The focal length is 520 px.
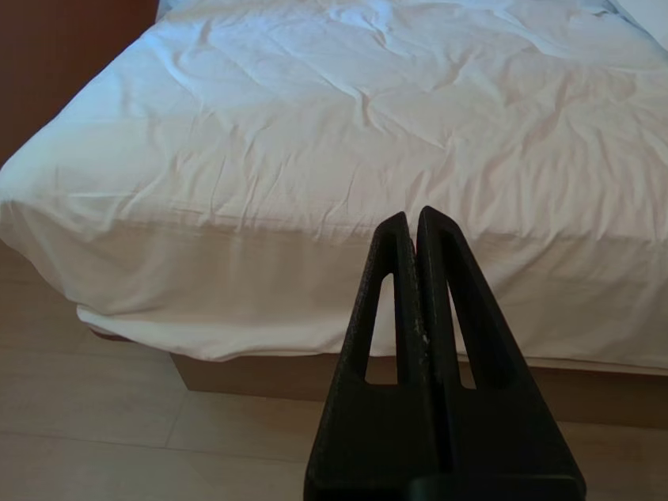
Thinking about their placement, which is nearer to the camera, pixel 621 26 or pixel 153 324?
pixel 153 324

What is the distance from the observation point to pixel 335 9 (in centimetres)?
114.0

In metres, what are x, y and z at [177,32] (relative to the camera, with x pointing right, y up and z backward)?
(-0.322, 0.448, -1.077)

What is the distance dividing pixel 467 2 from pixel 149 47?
679 mm

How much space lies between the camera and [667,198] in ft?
2.058

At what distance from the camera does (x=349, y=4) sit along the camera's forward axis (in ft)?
3.795

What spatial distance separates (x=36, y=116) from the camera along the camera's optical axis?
1.886 meters

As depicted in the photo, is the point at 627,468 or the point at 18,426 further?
the point at 18,426

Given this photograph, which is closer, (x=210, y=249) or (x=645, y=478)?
(x=210, y=249)

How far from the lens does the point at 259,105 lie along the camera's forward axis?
84.2 cm

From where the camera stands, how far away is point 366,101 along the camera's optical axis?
834mm

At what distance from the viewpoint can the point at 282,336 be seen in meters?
0.795

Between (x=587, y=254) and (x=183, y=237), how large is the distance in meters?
0.538

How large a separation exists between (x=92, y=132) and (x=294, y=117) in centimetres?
30.8

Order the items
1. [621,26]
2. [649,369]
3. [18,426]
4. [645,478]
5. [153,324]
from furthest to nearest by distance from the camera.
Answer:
[18,426] > [621,26] > [645,478] > [153,324] > [649,369]

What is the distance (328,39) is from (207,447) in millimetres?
855

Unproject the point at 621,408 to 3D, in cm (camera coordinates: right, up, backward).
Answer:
(55.2, -30.5, -95.2)

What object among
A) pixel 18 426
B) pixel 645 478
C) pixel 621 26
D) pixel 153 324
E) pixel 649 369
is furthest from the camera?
pixel 18 426

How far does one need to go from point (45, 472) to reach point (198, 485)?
1.033 feet

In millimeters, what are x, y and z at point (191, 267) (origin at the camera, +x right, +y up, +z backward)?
(-207, -25, -759)

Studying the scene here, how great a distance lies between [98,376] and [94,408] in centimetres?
8.0

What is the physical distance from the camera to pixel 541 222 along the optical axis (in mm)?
632

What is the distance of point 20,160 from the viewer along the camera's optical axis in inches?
30.34
